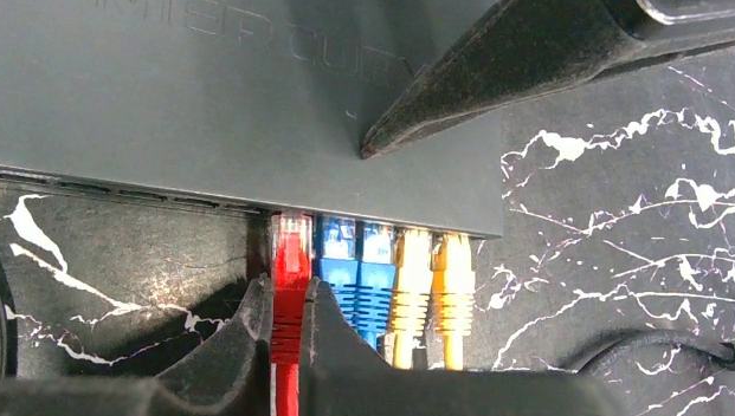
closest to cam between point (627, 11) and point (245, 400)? point (245, 400)
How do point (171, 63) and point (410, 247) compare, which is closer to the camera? point (171, 63)
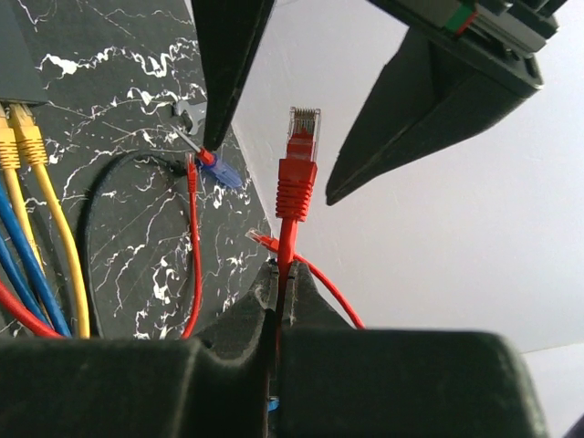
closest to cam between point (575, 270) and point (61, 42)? point (61, 42)
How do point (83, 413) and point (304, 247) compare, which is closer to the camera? point (83, 413)
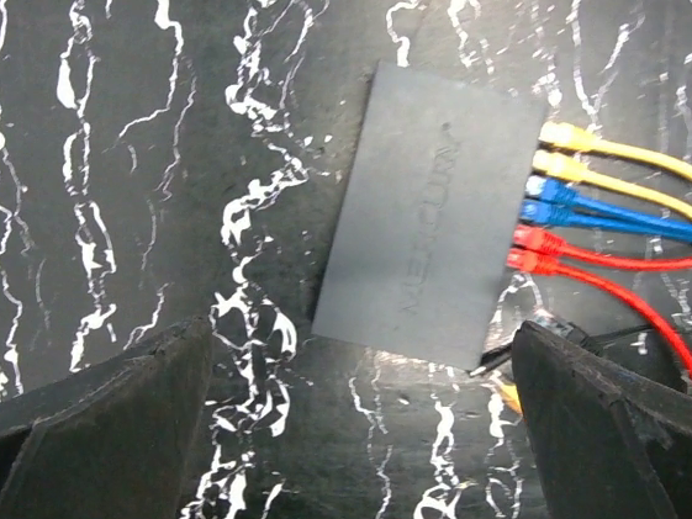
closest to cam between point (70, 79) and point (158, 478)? point (158, 478)
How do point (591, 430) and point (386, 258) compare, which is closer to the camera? point (591, 430)
